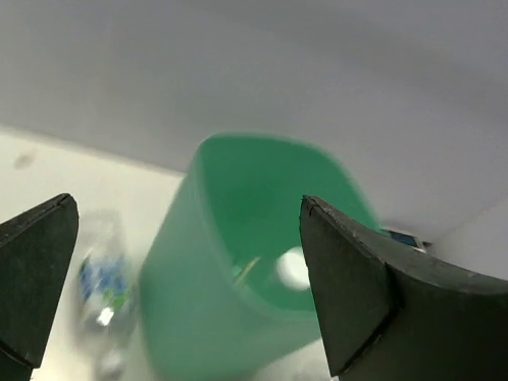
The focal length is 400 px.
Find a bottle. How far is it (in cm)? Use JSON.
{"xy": [105, 277], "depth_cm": 49.1}
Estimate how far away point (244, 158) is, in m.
0.479
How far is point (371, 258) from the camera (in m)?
0.086
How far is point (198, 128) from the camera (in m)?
0.656
